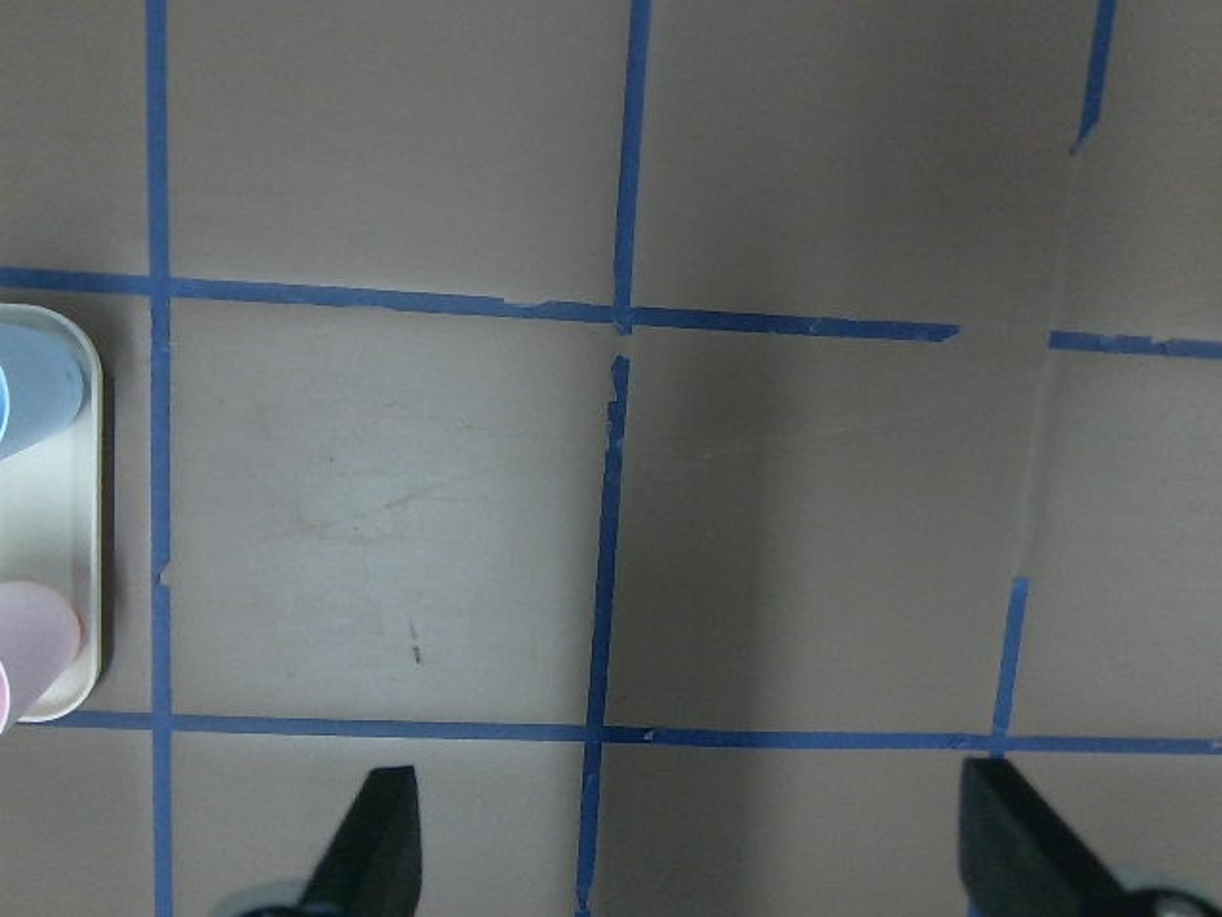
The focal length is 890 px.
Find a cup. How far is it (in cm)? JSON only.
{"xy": [41, 371], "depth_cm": 41.0}
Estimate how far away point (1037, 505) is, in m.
0.506
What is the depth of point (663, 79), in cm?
45.6
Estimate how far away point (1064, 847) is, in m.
0.116
